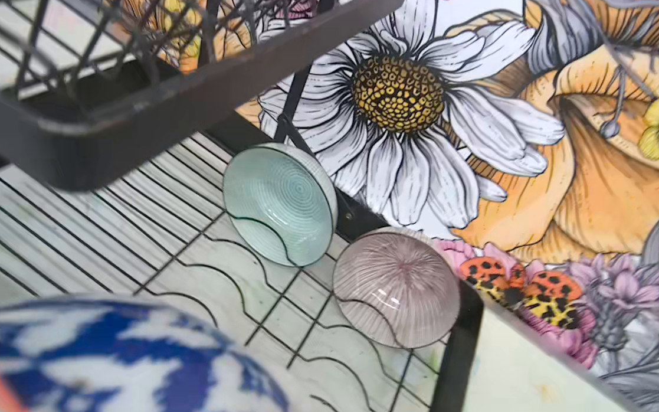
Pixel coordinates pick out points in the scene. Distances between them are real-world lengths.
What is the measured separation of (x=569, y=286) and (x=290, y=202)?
0.345 m

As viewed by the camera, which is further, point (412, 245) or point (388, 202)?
point (388, 202)

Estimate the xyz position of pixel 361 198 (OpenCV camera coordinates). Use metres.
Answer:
(0.042, -0.006, 0.533)

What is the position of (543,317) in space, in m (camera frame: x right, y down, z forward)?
(0.276, 0.137, 0.500)

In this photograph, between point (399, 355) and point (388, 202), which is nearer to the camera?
point (399, 355)

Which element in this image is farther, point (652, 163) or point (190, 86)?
point (652, 163)

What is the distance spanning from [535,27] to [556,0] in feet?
0.073

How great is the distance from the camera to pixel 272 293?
0.346 metres

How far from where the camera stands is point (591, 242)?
427 mm

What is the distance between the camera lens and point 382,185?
0.510 meters

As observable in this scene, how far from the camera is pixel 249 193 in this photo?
38.3 cm

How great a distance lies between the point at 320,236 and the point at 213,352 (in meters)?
0.292

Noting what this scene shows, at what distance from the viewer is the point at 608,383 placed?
0.503m

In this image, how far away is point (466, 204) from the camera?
0.469 metres

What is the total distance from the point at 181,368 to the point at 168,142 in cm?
6.5

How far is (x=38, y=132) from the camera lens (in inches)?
3.22

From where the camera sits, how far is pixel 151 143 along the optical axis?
101 millimetres
